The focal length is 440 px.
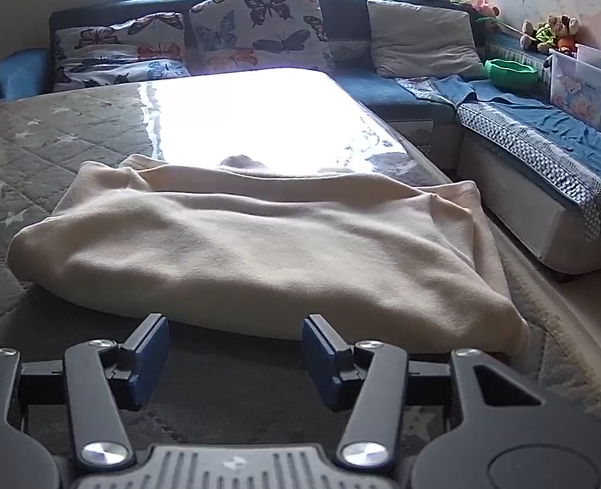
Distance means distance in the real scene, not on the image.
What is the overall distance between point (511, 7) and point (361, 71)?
1.107 meters

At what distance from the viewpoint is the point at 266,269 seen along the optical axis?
9.00 inches

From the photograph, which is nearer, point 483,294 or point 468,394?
point 468,394

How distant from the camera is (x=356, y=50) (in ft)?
6.755

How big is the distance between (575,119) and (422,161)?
5.234ft

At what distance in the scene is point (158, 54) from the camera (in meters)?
1.761

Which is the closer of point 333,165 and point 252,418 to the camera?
point 252,418

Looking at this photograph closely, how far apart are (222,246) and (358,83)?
1.723m

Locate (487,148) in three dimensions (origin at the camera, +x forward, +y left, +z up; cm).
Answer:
(154.7, -71.7, 34.6)

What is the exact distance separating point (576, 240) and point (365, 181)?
4.045 feet

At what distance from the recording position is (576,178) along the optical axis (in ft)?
3.818

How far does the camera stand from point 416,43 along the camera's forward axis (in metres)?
2.004

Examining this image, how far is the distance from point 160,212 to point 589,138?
166.3 cm

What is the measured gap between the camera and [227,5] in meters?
1.768

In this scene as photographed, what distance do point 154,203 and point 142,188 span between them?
4.2 centimetres

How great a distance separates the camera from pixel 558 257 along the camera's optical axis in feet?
4.203

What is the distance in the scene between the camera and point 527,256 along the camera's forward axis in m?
1.440

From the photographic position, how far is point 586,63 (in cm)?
142.8

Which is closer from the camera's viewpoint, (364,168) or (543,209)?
(364,168)

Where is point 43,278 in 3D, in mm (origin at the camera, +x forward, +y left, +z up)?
(212, 139, -20)

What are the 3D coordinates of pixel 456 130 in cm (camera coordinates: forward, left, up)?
(169.6, -64.7, 45.2)

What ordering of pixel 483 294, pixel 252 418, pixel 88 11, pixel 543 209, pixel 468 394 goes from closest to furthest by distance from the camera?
pixel 468 394, pixel 252 418, pixel 483 294, pixel 543 209, pixel 88 11

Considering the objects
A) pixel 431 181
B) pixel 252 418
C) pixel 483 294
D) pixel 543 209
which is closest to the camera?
pixel 252 418
